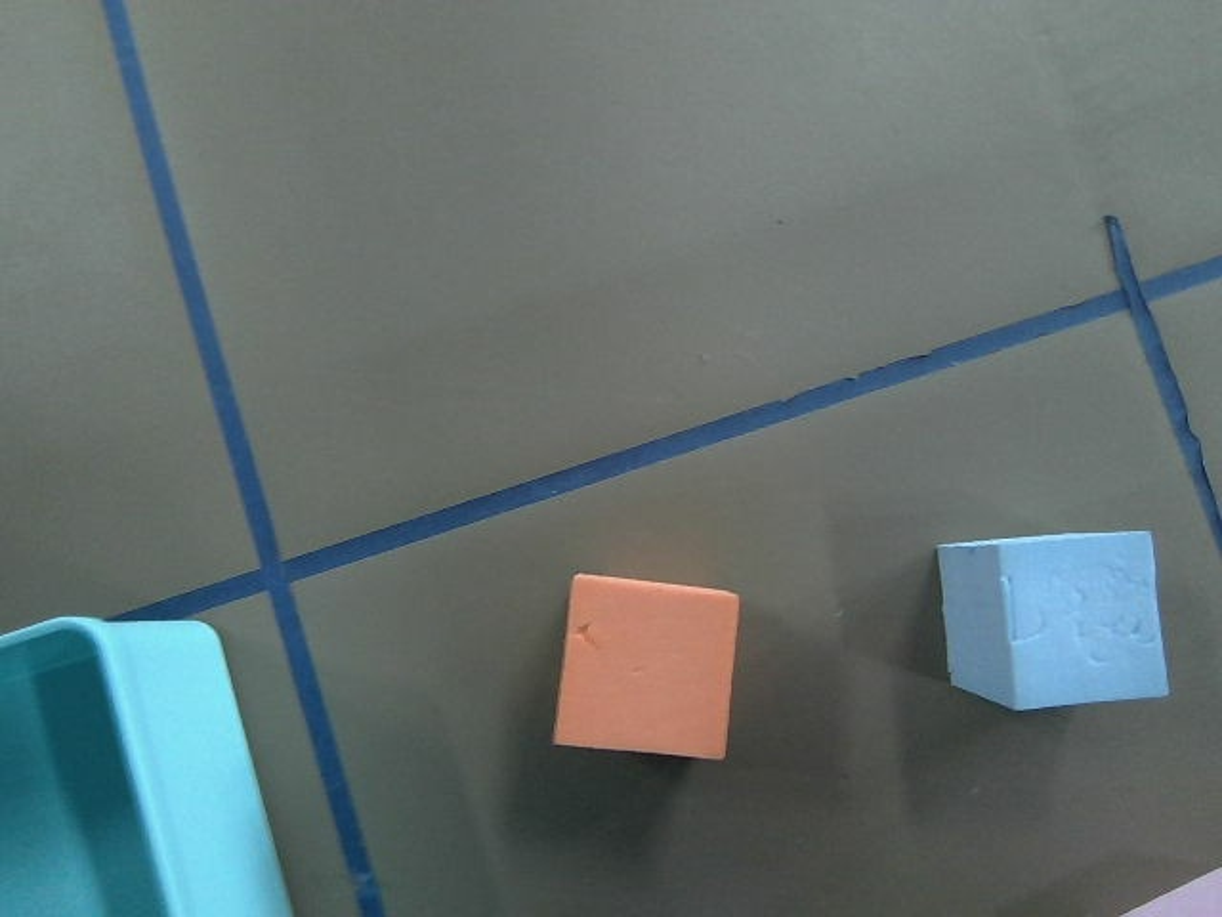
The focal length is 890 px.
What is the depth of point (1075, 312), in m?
0.397
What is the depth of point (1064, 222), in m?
0.401
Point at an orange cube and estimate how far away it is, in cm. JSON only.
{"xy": [646, 677], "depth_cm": 32.4}
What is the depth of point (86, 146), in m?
0.396
